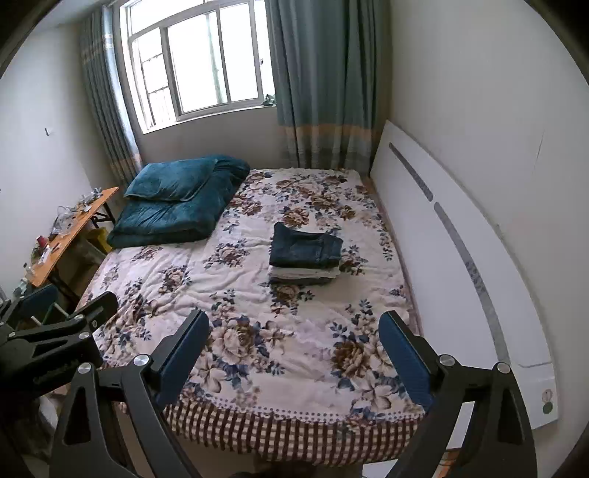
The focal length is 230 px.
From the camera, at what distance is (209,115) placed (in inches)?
61.86

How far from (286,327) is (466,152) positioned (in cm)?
96.9

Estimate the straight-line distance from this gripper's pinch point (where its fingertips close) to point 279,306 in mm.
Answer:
757

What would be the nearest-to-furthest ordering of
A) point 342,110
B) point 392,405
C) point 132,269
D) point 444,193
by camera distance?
point 392,405 < point 444,193 < point 132,269 < point 342,110

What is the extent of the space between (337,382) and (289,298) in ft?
1.233

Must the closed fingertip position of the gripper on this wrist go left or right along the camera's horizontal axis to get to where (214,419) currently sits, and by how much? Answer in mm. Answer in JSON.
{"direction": "left", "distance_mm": 241}

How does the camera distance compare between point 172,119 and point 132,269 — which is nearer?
point 132,269

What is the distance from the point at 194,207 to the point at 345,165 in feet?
3.920

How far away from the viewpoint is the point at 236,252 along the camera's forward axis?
3.554ft

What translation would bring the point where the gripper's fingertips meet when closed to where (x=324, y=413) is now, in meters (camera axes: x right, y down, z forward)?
(0.106, 0.480, 0.429)

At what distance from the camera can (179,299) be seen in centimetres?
89.2

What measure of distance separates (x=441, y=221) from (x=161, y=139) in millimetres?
2212

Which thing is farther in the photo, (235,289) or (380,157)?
(380,157)

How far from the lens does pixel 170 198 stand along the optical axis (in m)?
1.208

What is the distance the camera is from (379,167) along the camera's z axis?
1438 millimetres

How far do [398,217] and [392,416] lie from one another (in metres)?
0.962

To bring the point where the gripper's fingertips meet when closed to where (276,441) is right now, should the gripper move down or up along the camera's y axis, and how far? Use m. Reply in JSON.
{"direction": "down", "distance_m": 0.551}

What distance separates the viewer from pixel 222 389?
62.4 centimetres

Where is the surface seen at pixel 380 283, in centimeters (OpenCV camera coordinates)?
(38.3, 15.5, 89.4)

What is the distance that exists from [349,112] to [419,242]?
3.674ft

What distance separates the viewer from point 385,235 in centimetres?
109.4

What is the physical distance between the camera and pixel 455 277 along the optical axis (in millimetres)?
636

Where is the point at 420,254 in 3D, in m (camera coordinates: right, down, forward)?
(0.573, 0.036, 0.881)

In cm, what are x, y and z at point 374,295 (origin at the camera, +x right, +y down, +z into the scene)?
(34.2, 19.5, 85.7)

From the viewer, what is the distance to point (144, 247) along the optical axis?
1157 mm

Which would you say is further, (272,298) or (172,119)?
(172,119)

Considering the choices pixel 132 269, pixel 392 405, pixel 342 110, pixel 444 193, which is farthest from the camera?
pixel 342 110
